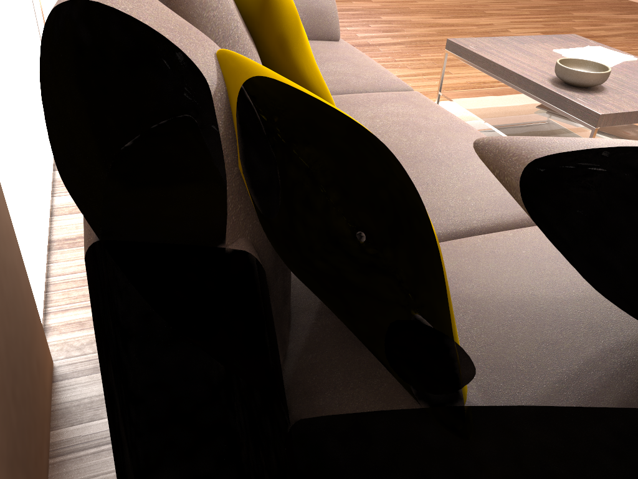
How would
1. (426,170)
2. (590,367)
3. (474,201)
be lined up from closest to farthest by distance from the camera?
(590,367) → (474,201) → (426,170)

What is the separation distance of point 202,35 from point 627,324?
38.0 inches

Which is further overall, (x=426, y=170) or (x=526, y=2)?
(x=526, y=2)

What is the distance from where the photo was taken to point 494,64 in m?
2.60

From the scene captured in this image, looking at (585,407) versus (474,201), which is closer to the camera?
(585,407)

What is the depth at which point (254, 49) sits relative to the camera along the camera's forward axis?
1599 mm

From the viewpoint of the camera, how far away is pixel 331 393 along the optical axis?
90cm

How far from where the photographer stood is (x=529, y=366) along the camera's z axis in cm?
93

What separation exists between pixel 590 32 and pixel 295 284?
19.8 ft

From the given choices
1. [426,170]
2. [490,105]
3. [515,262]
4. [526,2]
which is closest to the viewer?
[515,262]

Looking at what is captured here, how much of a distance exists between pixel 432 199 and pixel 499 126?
1.47 meters

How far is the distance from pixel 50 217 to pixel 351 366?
70.7 inches

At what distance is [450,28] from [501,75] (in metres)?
3.42

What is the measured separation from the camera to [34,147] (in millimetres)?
2197

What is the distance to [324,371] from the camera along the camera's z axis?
3.08 feet

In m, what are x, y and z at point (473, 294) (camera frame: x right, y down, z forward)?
(0.31, 0.11, 1.09)

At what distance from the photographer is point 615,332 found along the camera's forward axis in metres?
1.01

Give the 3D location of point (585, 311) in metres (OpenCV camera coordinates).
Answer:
(0.51, 0.14, 1.05)

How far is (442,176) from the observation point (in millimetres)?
1534

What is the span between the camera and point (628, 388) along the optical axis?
35.4 inches

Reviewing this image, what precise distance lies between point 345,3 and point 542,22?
223 centimetres

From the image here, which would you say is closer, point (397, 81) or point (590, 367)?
point (590, 367)

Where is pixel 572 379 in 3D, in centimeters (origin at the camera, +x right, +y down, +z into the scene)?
(42, 23, 91)
